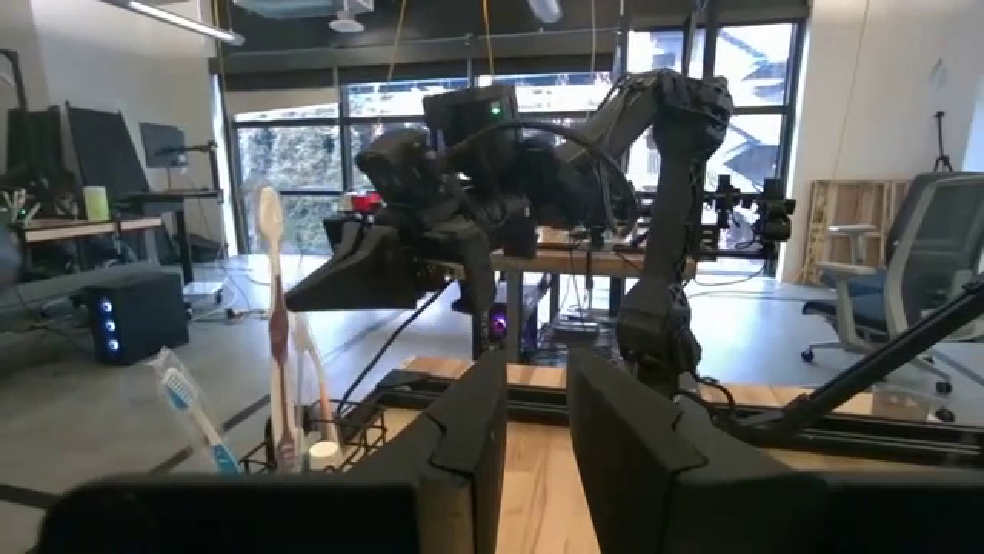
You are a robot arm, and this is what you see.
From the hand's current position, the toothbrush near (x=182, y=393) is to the left.
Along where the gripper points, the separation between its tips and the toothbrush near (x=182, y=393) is 0.189m.
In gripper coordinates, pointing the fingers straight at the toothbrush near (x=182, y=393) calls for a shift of 0.222m left and 0.128m down.
